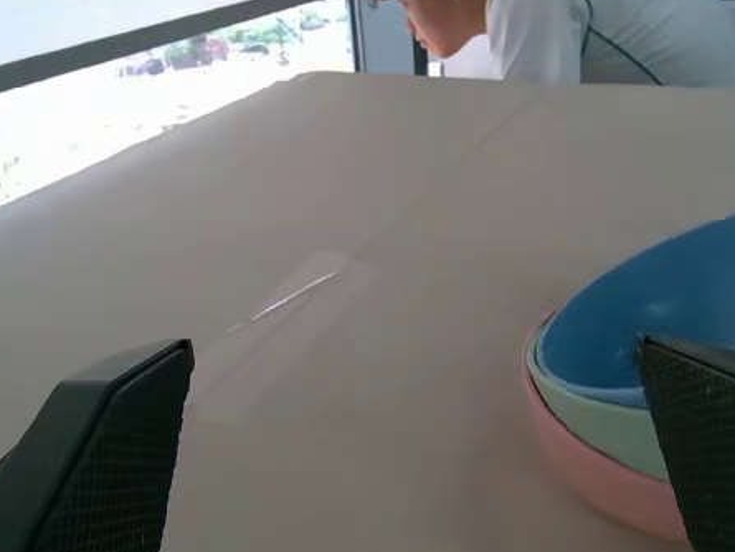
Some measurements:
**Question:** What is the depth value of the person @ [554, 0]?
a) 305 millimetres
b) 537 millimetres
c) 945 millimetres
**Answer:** c

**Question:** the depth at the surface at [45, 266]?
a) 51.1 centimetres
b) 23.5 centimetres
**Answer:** a

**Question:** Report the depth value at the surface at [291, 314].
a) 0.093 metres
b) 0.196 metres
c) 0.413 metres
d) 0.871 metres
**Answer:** c

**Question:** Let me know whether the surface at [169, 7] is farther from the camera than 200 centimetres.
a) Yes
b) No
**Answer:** b

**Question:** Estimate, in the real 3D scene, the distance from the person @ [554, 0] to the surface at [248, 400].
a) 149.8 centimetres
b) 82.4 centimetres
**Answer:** b

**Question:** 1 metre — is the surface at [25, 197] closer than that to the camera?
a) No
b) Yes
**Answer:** b

